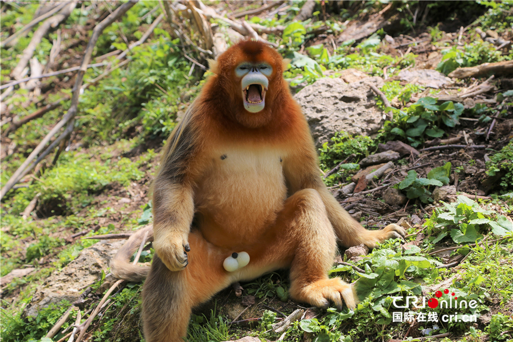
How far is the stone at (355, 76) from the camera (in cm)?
524.6
